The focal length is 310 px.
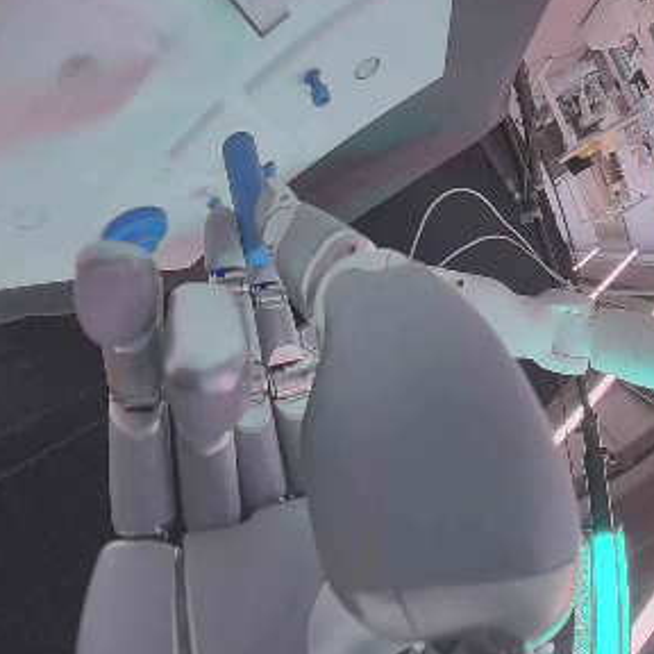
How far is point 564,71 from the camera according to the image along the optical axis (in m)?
1.968

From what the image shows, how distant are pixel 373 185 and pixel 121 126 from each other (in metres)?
0.483

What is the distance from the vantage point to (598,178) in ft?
6.750

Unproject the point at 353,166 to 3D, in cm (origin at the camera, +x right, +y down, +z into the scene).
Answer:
(3.8, -19.0, 42.8)

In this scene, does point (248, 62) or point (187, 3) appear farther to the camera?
point (248, 62)

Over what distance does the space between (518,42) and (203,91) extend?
372mm

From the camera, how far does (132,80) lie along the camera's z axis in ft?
0.412

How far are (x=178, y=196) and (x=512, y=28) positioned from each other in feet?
1.257

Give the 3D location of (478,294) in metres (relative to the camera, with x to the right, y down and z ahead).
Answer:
(0.211, -0.036, 0.396)

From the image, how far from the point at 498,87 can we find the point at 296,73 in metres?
0.380

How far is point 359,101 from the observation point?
0.858 feet

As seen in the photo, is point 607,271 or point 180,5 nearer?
point 180,5

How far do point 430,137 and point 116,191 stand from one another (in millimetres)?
458

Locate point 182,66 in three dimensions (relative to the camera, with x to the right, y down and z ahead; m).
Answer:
(-0.083, -0.116, 0.138)

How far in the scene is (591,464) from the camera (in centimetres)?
51.3

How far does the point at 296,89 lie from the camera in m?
0.204

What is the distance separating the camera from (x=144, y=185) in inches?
8.31

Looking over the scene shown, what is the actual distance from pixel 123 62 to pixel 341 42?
0.140m

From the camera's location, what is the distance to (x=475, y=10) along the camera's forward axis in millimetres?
196

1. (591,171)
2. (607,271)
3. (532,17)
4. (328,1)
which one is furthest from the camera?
(607,271)

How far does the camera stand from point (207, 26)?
0.404ft

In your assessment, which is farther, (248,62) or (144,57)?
(248,62)

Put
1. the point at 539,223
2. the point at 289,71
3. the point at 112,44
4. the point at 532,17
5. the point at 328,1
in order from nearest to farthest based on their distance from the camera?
the point at 112,44 → the point at 328,1 → the point at 289,71 → the point at 532,17 → the point at 539,223
